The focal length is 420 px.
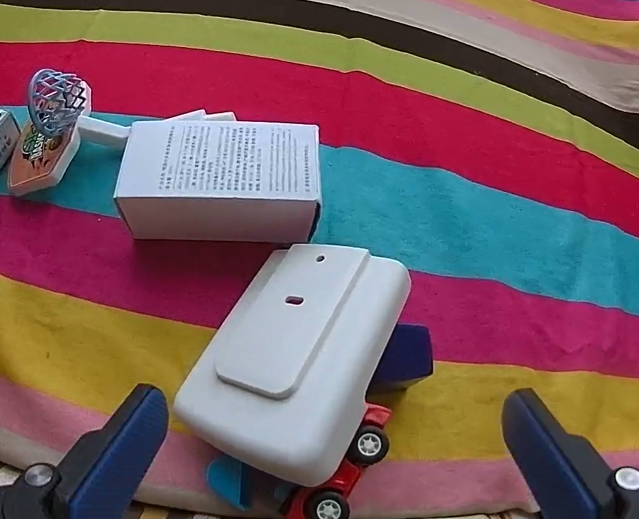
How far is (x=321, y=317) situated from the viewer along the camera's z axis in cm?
13.6

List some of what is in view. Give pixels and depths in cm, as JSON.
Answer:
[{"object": "dark blue block", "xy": [407, 356], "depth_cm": 15.1}, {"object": "red toy car", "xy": [330, 491], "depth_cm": 11.9}]

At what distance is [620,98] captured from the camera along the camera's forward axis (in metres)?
0.314

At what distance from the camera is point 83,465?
0.234ft

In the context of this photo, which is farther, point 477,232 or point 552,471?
point 477,232

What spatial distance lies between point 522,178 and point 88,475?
26.4 cm

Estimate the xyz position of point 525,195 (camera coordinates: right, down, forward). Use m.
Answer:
(0.126, -0.040, 0.234)

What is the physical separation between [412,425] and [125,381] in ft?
0.401

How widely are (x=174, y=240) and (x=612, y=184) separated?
0.305 m

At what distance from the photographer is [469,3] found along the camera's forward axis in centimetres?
33.5

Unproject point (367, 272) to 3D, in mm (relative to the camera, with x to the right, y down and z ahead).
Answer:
(17, 5, 146)

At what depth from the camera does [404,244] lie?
203 mm

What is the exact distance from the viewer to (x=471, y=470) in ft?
0.523

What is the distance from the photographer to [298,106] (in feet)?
0.763

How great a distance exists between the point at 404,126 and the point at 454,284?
102mm

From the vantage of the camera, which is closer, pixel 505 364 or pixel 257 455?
pixel 257 455

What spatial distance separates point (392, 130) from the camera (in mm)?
236
